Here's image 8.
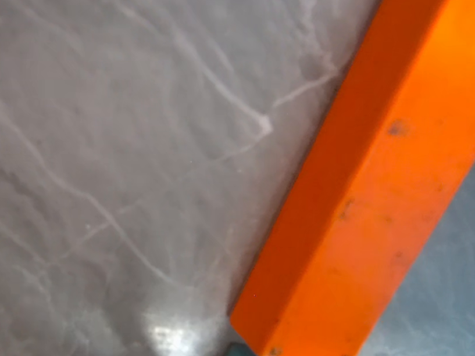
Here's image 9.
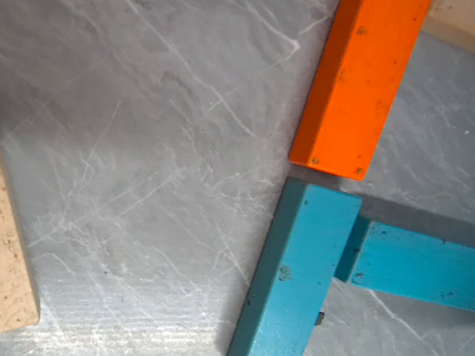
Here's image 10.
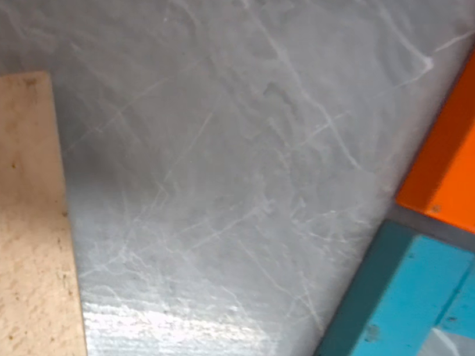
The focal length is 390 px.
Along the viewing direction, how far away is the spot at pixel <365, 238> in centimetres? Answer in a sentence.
The distance between the lens and the spot at pixel <365, 238> is 16.8 cm.

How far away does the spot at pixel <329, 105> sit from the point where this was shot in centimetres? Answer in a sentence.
The range from the camera to the spot at pixel <329, 105> is 14.8 cm.

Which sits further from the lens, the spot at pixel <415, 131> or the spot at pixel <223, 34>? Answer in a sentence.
Out of the spot at pixel <223, 34> and the spot at pixel <415, 131>, the one further from the camera is the spot at pixel <415, 131>.

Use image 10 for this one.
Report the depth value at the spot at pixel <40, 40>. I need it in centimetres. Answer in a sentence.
The spot at pixel <40, 40> is at a depth of 10.5 cm.

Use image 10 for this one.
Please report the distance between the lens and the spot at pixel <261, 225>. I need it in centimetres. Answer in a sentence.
From the lens, the spot at pixel <261, 225> is about 14.8 cm away.

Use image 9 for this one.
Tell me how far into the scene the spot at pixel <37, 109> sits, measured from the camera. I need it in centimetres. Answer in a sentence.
Seen from the camera, the spot at pixel <37, 109> lies at a depth of 13.7 cm.

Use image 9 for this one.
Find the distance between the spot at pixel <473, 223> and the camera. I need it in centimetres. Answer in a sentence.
The spot at pixel <473, 223> is at a depth of 24.5 cm.

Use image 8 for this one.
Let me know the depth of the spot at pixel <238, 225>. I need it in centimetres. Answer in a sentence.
The image puts the spot at pixel <238, 225> at a depth of 9.1 cm.

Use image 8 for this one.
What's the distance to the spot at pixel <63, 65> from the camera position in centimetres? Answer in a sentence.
The spot at pixel <63, 65> is at a depth of 6.2 cm.

